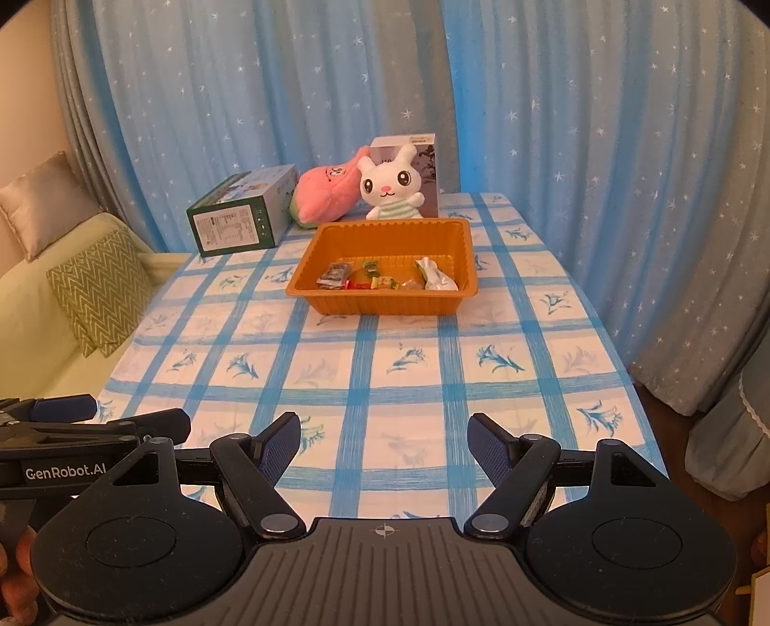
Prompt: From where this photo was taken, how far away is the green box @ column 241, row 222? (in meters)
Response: 0.712 m

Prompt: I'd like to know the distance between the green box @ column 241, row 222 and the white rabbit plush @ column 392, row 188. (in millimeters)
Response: 335 mm

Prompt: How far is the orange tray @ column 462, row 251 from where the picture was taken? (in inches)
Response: 22.0 in

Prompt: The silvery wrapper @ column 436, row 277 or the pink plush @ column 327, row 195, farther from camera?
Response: the pink plush

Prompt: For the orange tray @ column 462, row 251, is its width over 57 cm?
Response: nope

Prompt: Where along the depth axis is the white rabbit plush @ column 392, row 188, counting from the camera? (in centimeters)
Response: 64.5 cm

